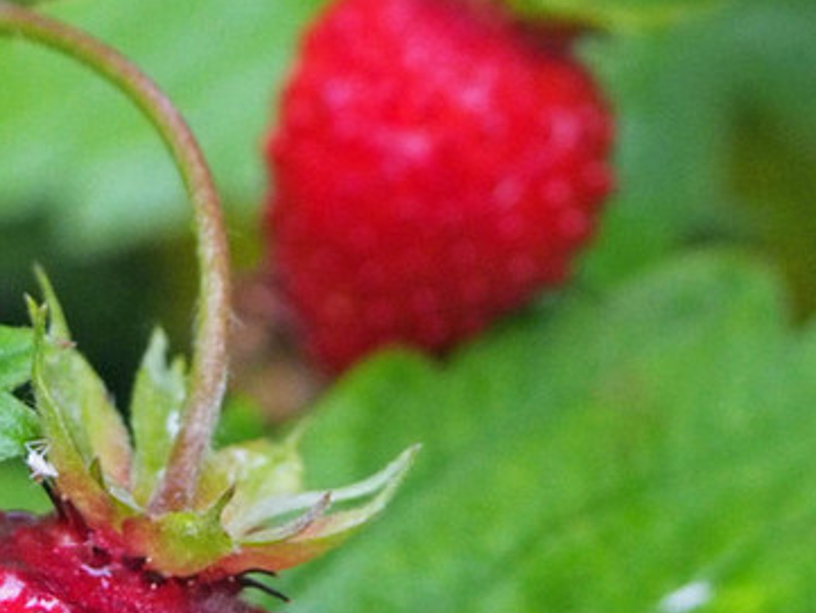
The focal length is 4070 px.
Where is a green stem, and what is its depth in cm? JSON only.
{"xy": [200, 206], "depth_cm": 11.1}
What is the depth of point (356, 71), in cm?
14.4
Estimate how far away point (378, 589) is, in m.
0.133
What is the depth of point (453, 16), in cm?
14.4
